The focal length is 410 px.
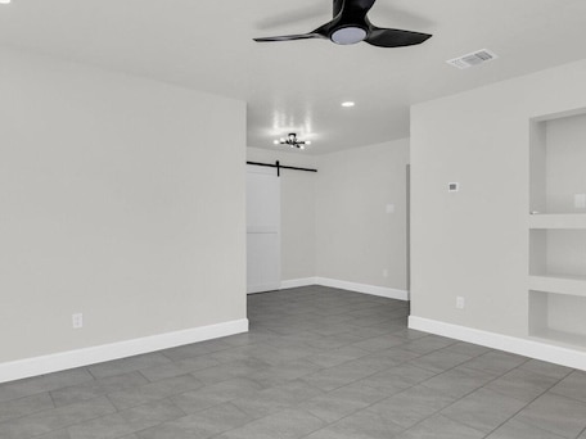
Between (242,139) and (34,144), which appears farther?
(242,139)

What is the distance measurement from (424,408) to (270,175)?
17.9 feet

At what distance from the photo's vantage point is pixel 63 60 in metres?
3.42

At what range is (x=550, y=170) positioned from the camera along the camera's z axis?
4.16m

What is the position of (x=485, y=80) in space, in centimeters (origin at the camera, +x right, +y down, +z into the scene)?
(187, -136, 409)

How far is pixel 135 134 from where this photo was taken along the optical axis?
3.81 metres

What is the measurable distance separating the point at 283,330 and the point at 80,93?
322 centimetres

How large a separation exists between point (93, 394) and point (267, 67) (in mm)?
3017

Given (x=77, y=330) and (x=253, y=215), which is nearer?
(x=77, y=330)

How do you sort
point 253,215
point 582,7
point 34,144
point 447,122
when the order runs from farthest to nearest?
point 253,215, point 447,122, point 34,144, point 582,7

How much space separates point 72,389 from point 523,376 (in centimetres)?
359

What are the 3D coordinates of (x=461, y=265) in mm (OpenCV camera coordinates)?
(1797, 490, 4402)

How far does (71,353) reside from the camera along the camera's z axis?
11.2 ft

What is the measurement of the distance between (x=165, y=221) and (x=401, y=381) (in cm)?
261

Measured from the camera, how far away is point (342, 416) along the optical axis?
8.59 ft

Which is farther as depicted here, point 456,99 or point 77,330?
point 456,99

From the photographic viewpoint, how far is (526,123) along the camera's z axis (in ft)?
12.9

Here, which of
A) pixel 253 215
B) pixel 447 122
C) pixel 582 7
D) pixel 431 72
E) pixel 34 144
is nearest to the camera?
pixel 582 7

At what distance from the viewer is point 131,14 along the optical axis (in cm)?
273

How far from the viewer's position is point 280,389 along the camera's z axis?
3.03 meters

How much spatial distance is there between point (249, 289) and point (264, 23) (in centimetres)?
514

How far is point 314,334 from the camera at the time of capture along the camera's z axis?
4584 mm

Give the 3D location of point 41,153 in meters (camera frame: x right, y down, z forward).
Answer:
(-2.08, -0.55, 3.30)
